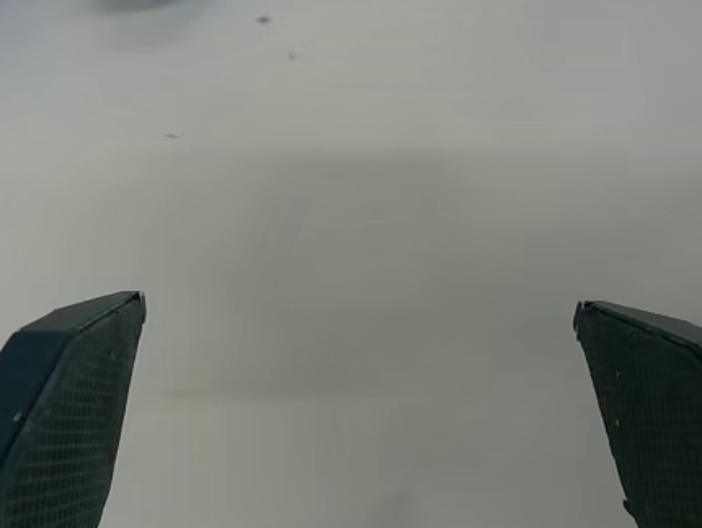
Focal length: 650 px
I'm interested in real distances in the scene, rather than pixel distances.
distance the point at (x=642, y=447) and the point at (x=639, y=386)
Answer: 0.8 centimeters
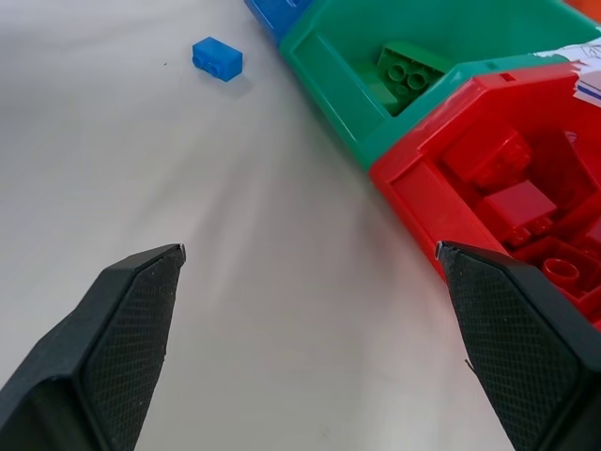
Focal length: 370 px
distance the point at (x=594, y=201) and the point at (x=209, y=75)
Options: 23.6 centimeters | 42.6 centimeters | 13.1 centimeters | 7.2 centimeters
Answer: 23.6 centimeters
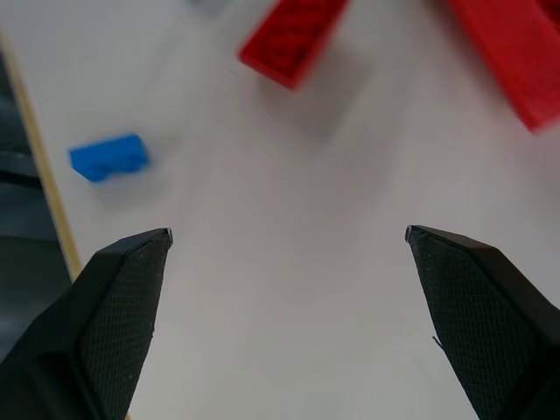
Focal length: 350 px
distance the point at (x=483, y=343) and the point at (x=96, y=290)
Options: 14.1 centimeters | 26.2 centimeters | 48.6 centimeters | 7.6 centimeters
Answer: 7.6 centimeters
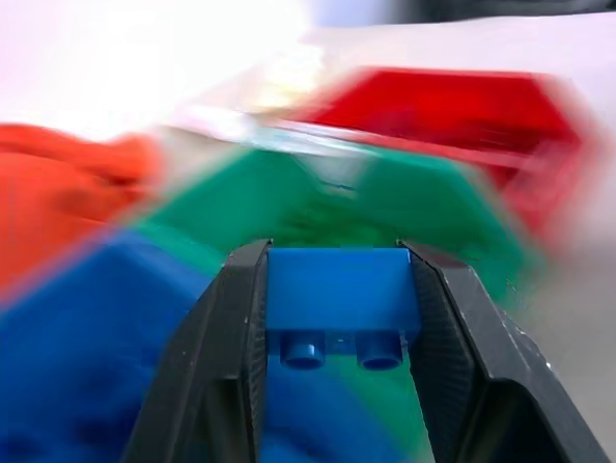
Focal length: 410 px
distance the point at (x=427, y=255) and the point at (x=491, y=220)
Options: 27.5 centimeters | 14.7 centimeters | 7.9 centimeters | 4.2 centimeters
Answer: 14.7 centimeters
